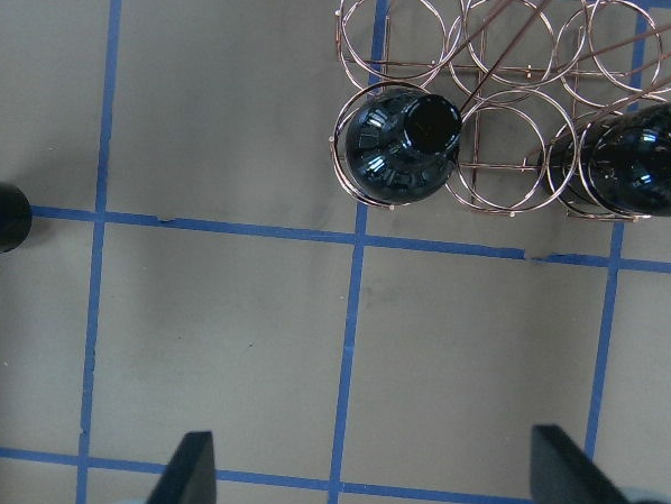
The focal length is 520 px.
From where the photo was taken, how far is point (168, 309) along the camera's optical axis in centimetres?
49.3

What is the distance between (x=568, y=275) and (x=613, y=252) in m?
0.046

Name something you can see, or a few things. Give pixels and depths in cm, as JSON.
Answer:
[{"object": "basket", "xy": [497, 58], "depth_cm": 47.1}]

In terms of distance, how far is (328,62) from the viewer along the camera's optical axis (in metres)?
0.473

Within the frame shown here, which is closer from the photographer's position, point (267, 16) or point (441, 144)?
point (441, 144)

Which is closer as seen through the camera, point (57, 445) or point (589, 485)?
point (589, 485)

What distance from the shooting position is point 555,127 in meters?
0.472

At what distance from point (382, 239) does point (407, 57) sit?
0.168 m

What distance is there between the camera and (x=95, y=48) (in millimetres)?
475

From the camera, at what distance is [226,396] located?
0.498m

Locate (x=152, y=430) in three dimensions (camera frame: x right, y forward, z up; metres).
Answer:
(-0.177, 0.502, -0.172)

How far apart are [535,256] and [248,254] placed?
0.268 m

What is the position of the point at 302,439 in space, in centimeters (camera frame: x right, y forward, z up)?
(-3.2, 49.9, -18.0)

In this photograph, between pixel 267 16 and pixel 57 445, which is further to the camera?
pixel 57 445

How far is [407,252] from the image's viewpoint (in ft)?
1.588

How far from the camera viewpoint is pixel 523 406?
49.3cm

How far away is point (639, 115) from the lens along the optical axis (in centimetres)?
33.1

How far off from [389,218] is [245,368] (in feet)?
0.649
